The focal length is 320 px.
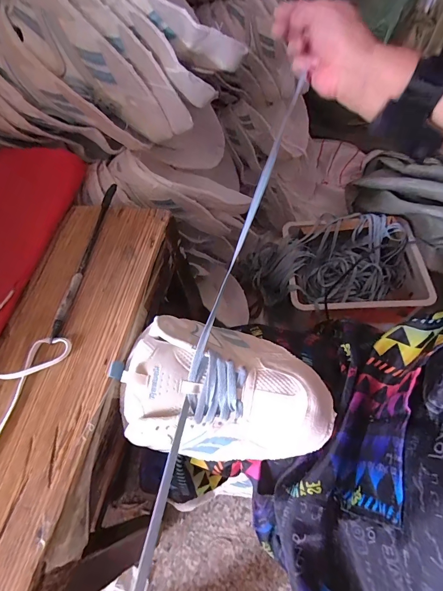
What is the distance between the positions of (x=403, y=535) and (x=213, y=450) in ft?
0.572

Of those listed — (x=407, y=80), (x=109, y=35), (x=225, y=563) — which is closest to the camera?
(x=407, y=80)

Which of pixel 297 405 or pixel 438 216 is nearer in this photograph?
pixel 297 405

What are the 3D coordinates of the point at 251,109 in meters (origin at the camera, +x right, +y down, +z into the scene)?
(0.064, -0.394, 0.686)

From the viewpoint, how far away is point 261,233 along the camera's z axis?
96.8cm

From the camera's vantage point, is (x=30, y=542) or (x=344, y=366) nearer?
(x=30, y=542)

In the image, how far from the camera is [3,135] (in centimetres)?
44.9

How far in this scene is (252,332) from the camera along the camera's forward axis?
0.384m

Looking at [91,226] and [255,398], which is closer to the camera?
[255,398]

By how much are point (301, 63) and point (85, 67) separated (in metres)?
0.261

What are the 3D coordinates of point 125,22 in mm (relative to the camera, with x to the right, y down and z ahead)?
(-111, -315, 373)

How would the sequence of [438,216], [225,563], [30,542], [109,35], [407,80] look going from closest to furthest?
[30,542]
[407,80]
[109,35]
[225,563]
[438,216]

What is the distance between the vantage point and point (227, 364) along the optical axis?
1.051 feet

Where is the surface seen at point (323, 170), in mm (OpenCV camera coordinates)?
(329, -401, 1043)

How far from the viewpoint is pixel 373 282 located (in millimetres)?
762

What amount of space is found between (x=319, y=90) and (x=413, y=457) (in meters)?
0.383

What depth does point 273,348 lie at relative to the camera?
1.157 ft

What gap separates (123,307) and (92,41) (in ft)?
1.002

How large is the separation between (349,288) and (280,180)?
409mm

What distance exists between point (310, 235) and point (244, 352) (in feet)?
1.666

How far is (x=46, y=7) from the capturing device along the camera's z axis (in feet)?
1.156

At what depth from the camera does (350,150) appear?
1.041m

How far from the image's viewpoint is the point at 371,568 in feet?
0.838
